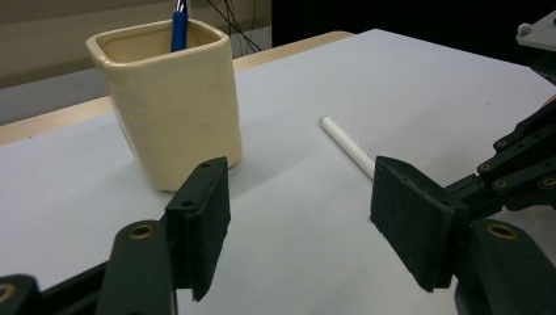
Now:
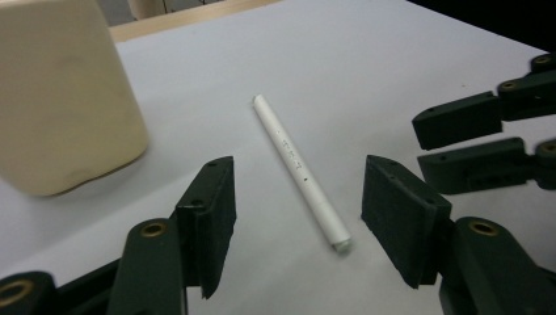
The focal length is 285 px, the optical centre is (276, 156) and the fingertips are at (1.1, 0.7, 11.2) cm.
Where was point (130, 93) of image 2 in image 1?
[237, 113]
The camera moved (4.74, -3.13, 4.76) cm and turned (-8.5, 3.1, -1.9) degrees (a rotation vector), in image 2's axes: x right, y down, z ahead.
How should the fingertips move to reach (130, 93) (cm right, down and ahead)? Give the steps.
In image 1: (237, 113)
Lens distortion: small
Corrected for the turn = (237, 113) rotated by (8.5, -3.1, 1.9) degrees = (222, 66)
Disparity in x = 222 − 130 = 92 px
Pixels from centre = 222 − 276 = -54 px
Depth = (focal length × move right − pixels from centre × move ahead) ÷ disparity = (285 × 4.74 − (-54) × 4.76) ÷ 92 = (1350.9 − (-257.04)) ÷ 92 = 1607.94 ÷ 92 = 17.5 cm
Right of the camera = (x − centre x) × depth ÷ focal length = (130 − 276) × 17.5 ÷ 285 = -9.0 cm
Down from the camera = (y − centre y) × depth ÷ focal length = (93 − 156) × 17.5 ÷ 285 = -3.9 cm
From the fingertips = (right, down, depth) − fingertips = (-9.0, -3.9, 17.5) − (1.1, 0.7, 11.2) = (-10.1, -4.6, 6.3) cm
Would closing now pinch that exact spot? no
